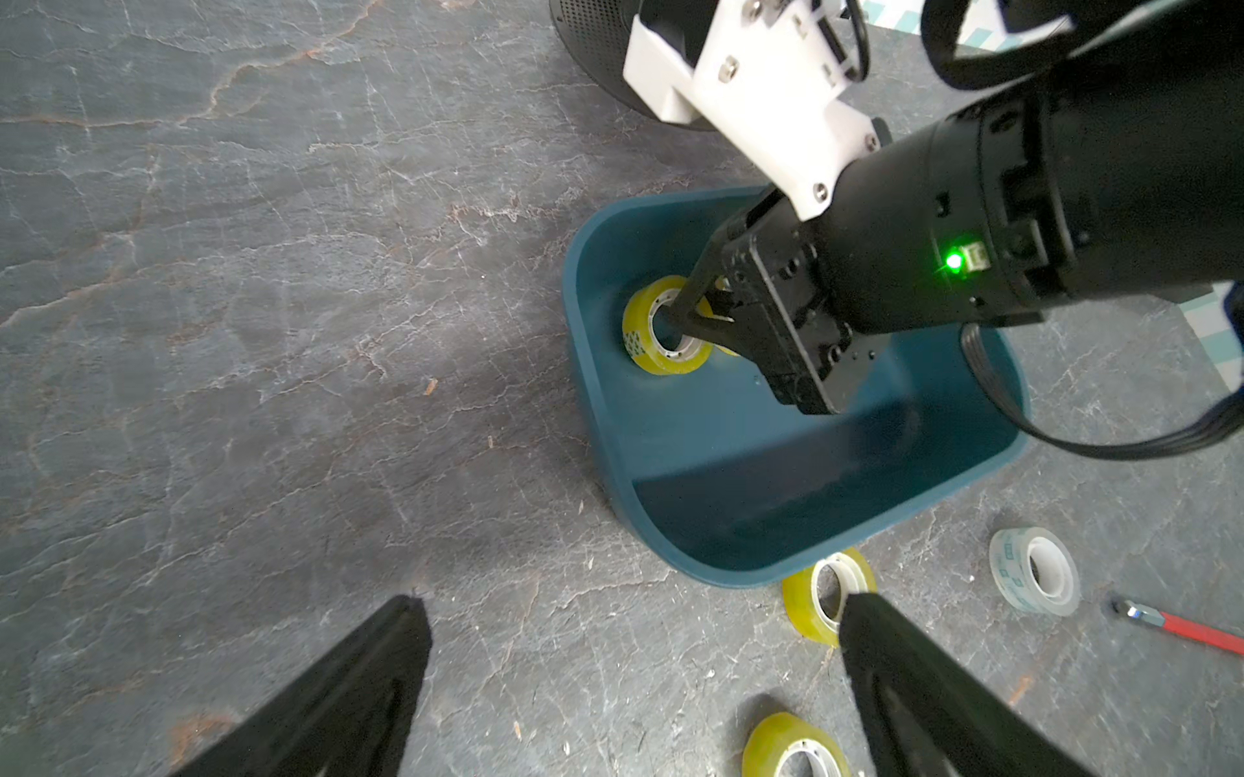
If the robot turns its camera a little to the left, does the tape roll @ (1030, 559) move toward the middle of the view?
no
If the arm on the image's right takes whichever of the two is further right, which does it take, the tape roll @ (1030, 559) or the yellow roll @ (784, 737)?
the tape roll
